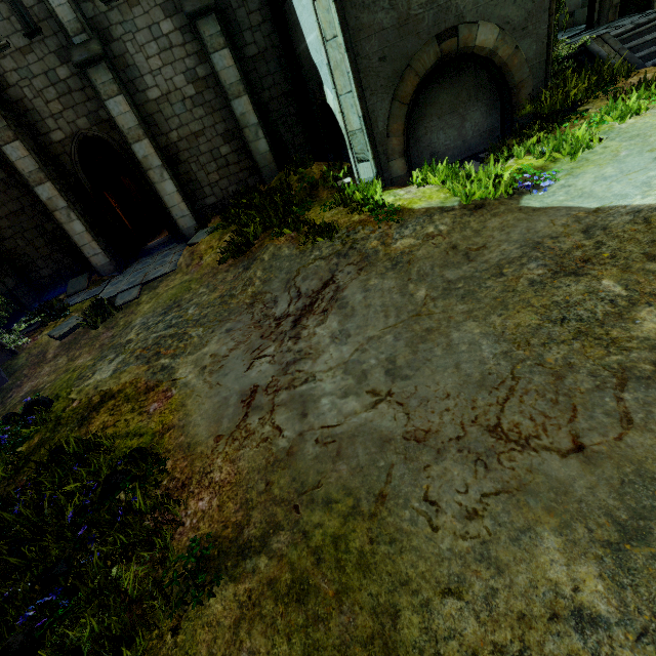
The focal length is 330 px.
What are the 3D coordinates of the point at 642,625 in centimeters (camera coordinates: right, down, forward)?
(179, 170, 187)

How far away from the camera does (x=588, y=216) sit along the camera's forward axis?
15.4ft

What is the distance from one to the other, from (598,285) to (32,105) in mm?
14310

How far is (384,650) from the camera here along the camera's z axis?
213 centimetres

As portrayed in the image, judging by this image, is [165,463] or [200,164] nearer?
[165,463]

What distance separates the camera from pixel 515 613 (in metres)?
2.08

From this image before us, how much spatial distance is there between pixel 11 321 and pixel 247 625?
13283 millimetres

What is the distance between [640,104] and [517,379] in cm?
667

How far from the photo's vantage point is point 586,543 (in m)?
2.19

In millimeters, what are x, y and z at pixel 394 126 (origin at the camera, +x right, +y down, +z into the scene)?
(1460, -4447, 7242)

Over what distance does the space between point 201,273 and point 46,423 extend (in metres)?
4.63

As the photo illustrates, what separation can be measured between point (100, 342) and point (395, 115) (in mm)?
8566

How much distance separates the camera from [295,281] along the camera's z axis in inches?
245

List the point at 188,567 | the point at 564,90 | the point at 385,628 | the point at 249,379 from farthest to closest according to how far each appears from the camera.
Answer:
the point at 564,90 → the point at 249,379 → the point at 188,567 → the point at 385,628

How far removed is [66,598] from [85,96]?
12388mm

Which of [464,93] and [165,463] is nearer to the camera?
[165,463]

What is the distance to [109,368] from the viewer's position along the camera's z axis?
20.6 feet

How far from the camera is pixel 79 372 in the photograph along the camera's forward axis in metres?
6.72

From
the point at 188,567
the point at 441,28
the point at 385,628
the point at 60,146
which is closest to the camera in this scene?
the point at 385,628

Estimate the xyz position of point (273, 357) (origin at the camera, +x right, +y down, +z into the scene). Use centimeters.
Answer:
(-80, 43, 481)

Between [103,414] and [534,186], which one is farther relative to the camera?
[534,186]

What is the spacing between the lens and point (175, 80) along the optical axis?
32.3 ft

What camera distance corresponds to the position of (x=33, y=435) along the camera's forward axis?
5.37 m
